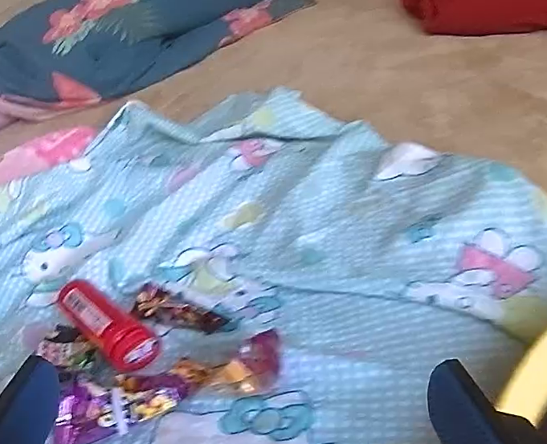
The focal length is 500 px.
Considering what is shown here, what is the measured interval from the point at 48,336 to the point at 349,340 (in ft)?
0.692

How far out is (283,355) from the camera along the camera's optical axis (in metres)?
0.267

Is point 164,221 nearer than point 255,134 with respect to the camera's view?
Yes

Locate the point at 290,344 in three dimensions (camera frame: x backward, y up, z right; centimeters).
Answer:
(-28.1, -7.1, 1.0)

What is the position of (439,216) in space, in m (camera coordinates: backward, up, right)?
(-0.311, 0.004, 0.109)

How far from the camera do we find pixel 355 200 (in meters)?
0.368

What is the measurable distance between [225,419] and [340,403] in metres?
0.064

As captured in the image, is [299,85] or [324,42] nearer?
[299,85]

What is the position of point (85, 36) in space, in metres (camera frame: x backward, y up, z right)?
(-0.880, 0.372, -0.368)

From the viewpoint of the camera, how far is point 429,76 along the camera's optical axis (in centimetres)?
56.9

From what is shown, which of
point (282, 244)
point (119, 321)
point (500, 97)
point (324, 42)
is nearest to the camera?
point (119, 321)

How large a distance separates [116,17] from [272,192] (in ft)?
2.252

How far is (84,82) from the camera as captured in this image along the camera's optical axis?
0.857 m

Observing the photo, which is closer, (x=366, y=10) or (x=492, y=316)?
(x=492, y=316)

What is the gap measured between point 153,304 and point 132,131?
1.013 feet

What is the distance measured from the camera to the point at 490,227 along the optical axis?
0.959 feet

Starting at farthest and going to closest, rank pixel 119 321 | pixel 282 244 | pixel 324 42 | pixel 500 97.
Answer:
pixel 324 42
pixel 500 97
pixel 282 244
pixel 119 321

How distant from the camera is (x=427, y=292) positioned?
26.8 cm

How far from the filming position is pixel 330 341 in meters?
0.278

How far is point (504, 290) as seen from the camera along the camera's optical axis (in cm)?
26.3

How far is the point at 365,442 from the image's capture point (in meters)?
0.219

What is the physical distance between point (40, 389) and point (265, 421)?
0.166 meters

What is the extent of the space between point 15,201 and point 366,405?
1.454 feet
